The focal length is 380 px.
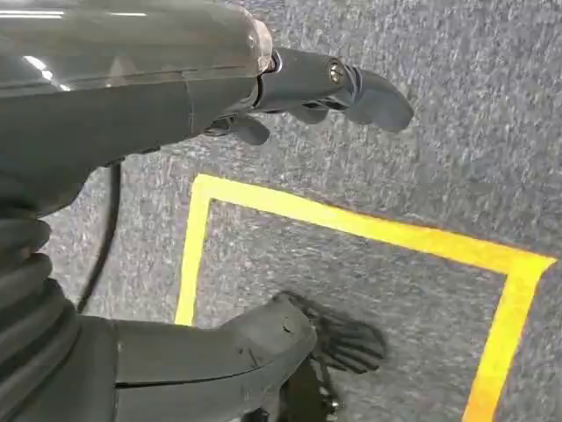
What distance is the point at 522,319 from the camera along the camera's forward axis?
0.622ft

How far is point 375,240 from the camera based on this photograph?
22.3 cm

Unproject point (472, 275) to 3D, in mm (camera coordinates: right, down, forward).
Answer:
(104, 35, 199)

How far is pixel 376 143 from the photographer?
0.709 feet

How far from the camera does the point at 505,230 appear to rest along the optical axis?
0.189 metres

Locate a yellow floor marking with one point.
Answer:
(359,229)

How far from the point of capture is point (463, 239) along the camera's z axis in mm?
199

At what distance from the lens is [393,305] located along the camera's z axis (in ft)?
0.727

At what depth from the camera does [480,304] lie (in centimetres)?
19.8

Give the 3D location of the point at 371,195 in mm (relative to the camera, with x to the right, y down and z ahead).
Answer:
(53, -9, 222)

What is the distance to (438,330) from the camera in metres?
0.210
